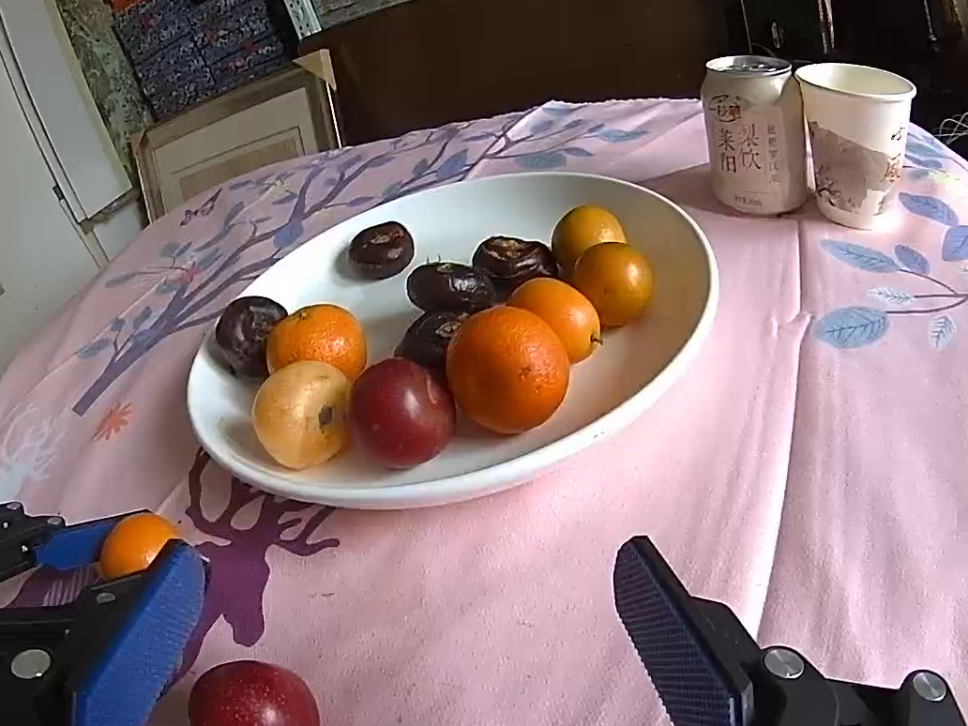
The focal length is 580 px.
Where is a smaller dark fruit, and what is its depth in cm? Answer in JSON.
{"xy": [243, 331], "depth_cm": 27.9}
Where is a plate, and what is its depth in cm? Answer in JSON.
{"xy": [639, 361], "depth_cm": 22.1}
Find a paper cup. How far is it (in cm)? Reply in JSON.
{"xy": [857, 107], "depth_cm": 19.9}
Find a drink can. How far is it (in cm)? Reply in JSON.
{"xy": [753, 102], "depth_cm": 24.7}
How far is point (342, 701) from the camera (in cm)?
16.4
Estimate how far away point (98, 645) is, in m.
0.075
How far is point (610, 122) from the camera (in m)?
0.450
